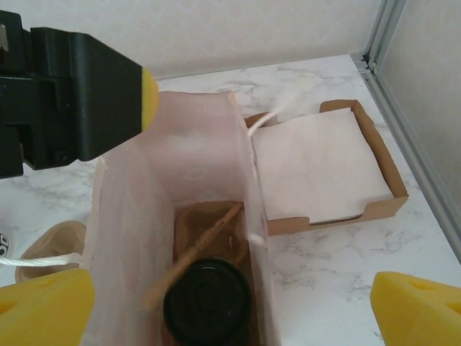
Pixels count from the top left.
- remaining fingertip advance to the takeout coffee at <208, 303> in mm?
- 125 millimetres.
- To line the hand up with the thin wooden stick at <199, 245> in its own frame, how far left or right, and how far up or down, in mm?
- 50 millimetres left / 200 millimetres down.
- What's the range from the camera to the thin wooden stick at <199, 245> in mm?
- 424 millimetres.
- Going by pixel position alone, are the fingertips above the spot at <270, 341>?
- Yes.
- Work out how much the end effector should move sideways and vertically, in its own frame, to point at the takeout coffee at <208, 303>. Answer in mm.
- 23 millimetres left / 152 millimetres down.
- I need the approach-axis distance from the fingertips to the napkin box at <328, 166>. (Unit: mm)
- 362 millimetres.
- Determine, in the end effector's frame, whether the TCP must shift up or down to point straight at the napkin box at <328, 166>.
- Down.
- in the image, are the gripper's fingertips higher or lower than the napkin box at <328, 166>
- Lower.
